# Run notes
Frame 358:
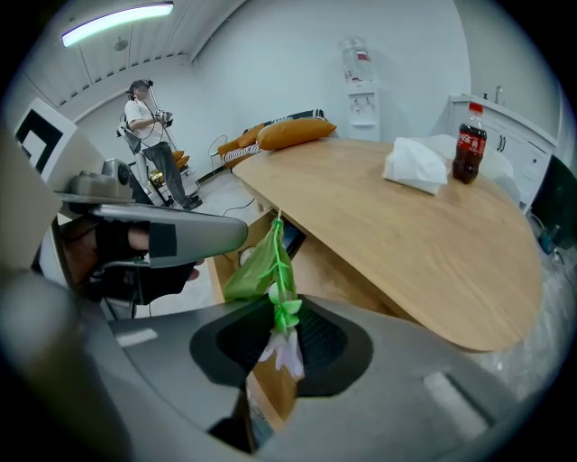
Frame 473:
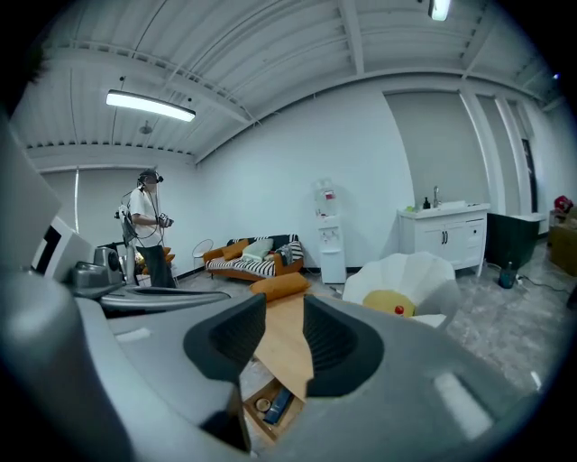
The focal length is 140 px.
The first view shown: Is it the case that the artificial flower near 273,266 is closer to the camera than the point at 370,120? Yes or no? Yes
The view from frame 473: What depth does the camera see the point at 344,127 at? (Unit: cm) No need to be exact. 149
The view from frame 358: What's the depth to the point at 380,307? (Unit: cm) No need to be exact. 16
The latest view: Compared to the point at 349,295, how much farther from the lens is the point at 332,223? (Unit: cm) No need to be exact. 50
